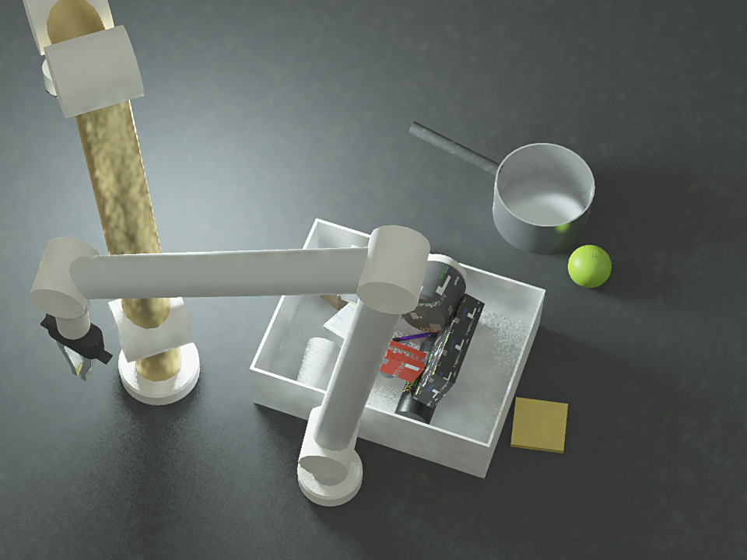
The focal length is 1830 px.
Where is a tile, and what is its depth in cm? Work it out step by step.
Pixel: (539, 425)
Edges: (512, 421), (565, 428)
Apparent size = √((565 - 512)² + (428 - 421)²) = 53 px
Physical size ≈ 8.6 cm
Depth = focal length × physical size / apparent size = 1830 × 8.6 / 53 = 296.9 cm
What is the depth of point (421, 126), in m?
3.145
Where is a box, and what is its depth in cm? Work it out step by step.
Pixel: (403, 362)
Edges: (398, 377), (409, 347)
Apparent size = √((409 - 398)² + (377 - 347)²) = 32 px
Physical size ≈ 5.4 cm
Depth = focal length × physical size / apparent size = 1830 × 5.4 / 32 = 308.8 cm
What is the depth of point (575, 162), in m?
3.167
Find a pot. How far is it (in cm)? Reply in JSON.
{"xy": [531, 192], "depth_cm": 322.1}
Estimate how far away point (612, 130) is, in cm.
329.5
